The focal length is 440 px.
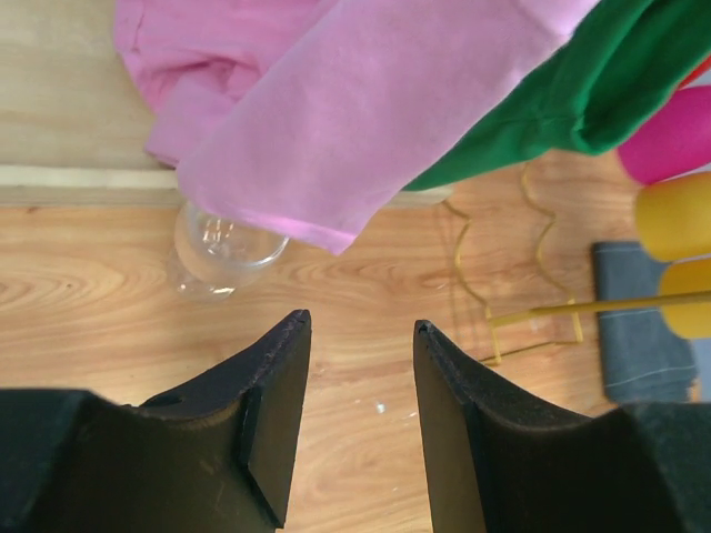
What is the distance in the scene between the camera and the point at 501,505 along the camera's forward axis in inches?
2.41

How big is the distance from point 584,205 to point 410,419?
0.44m

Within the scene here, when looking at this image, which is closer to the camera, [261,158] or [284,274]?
[261,158]

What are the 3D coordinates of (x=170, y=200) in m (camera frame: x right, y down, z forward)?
(-0.171, -0.063, 0.385)

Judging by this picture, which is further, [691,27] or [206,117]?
[206,117]

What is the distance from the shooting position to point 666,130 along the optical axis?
39.9 cm

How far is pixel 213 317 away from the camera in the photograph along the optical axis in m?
0.41

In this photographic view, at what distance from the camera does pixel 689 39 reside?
0.18 m

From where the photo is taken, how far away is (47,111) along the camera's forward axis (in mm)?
363

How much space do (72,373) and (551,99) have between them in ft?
1.29

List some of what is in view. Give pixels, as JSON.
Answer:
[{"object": "glass", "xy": [222, 250]}]

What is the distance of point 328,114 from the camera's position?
0.518 feet

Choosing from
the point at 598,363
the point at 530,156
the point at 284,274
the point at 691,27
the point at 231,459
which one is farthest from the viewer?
the point at 598,363

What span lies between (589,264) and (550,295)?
4.09 inches

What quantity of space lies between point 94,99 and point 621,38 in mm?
404

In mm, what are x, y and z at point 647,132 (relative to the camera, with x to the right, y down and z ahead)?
(273, -132, 411)

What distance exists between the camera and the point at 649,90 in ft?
0.63

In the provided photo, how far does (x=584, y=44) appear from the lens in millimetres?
194
